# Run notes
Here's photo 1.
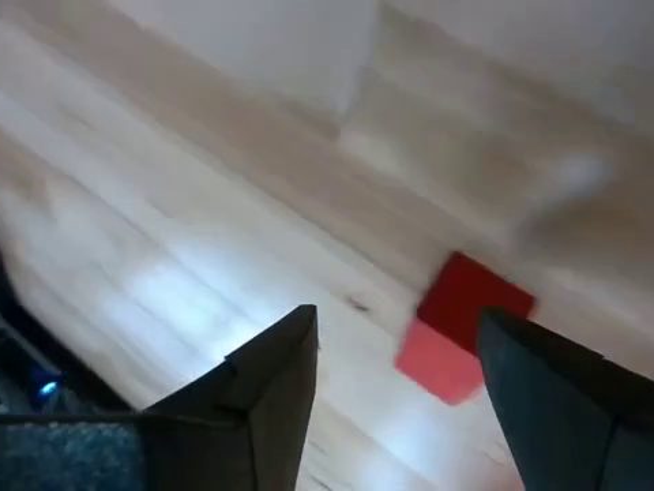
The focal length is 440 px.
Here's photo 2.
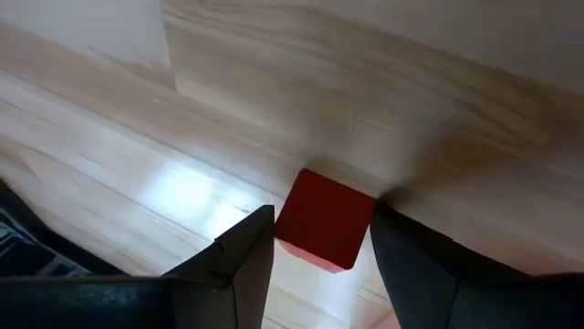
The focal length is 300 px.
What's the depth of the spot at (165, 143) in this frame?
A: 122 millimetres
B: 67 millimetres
A: 122 millimetres
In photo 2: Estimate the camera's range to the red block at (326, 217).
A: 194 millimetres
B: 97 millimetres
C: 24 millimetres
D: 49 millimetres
B: 97 millimetres
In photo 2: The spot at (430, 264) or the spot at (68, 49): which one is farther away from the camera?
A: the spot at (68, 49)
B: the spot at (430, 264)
A: the spot at (68, 49)
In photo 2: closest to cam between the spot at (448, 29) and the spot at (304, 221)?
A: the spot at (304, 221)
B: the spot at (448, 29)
B: the spot at (448, 29)
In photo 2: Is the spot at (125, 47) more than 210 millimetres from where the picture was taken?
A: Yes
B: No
B: No
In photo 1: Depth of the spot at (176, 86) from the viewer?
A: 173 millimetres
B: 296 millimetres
A: 173 millimetres
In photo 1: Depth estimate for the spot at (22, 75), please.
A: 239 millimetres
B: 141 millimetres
A: 239 millimetres
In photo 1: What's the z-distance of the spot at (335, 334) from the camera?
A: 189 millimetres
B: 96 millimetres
A: 189 millimetres
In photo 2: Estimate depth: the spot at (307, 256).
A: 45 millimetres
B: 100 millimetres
B: 100 millimetres
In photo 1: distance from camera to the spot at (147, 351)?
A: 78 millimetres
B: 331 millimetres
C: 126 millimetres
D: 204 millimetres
B: 331 millimetres
